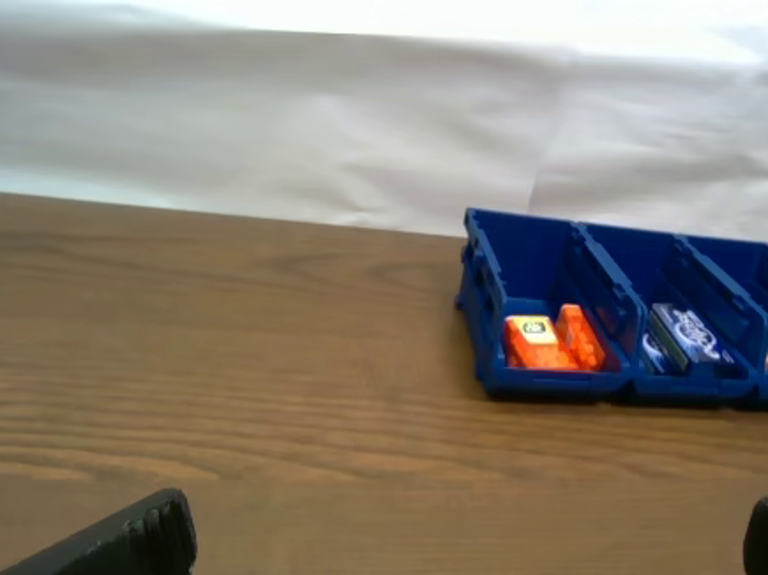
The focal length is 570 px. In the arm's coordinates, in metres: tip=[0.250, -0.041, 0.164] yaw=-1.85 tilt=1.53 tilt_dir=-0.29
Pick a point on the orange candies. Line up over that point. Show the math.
Orange candies: at (544, 339)
Where the gripper would land: below the picture
Offset right in the picture ≈ 0.070 m
Offset up in the picture ≈ 0.297 m
Picture right, in the arm's axes = (cos(yaw), sin(yaw)) = (cos(-1.85), sin(-1.85)) = (-0.276, -0.961)
Picture up, in the arm's axes = (-sin(yaw), cos(yaw)) = (0.961, -0.276)
Move = offset right * picture right + offset up * picture up = 0.070 * (-0.276, -0.961) + 0.297 * (0.961, -0.276) = (0.266, -0.149) m
Target = tip + move = (0.250, -0.041) + (0.266, -0.149) = (0.516, -0.190) m
Distance to move = sqrt(0.266^2 + (-0.149)^2) = 0.305 m
Lined up already (within 0.02 m)? 0.305 >= 0.02, so no
